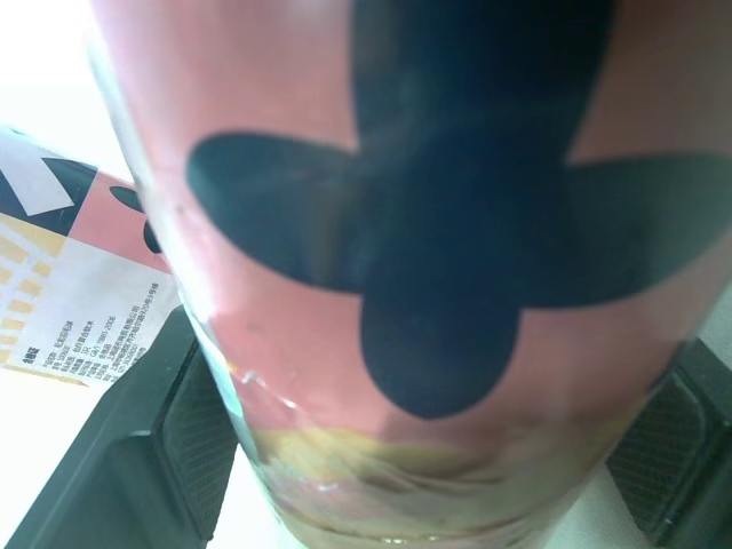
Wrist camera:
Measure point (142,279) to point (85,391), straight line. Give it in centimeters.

3.8 centimeters or so.

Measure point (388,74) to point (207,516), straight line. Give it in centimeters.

6.4 centimeters or so.

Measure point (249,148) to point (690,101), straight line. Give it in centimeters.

3.9 centimeters or so.

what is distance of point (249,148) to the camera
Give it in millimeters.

42 millimeters from the camera.

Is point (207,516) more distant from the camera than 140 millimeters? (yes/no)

no

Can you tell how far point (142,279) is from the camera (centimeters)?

Looks like 13.7 centimeters.

